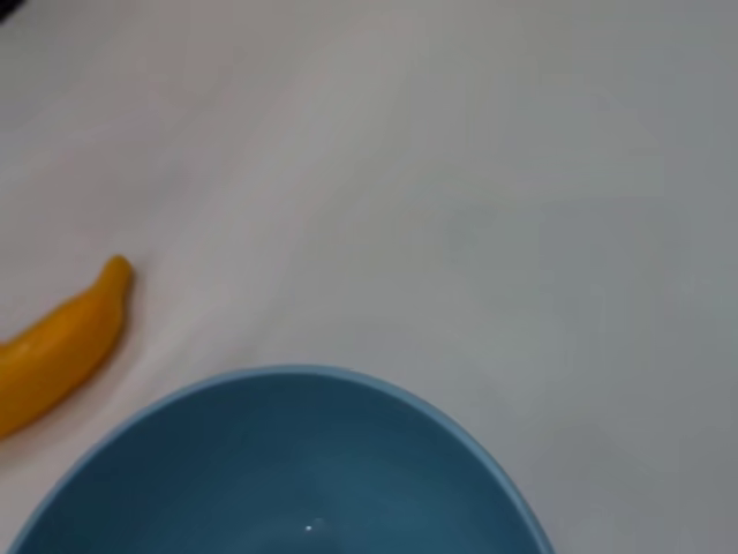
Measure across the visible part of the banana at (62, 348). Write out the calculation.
Physical size ≈ 3.5 cm
Edges: (40, 319), (87, 380)
Size in pixels = sqrt((87 - 40)^2 + (380 - 319)^2) = 77 px
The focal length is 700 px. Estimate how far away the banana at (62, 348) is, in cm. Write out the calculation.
Distance from the camera = focal length * physical size / size in pixels = 700 * 3.5 / 77 = 31.8 cm
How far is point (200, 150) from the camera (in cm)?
41.4
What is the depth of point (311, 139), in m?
0.384
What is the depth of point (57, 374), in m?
0.308
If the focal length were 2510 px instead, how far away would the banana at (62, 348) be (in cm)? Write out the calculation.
Distance from the camera = focal length * physical size / size in pixels = 2510 * 3.5 / 77 = 114.1 cm
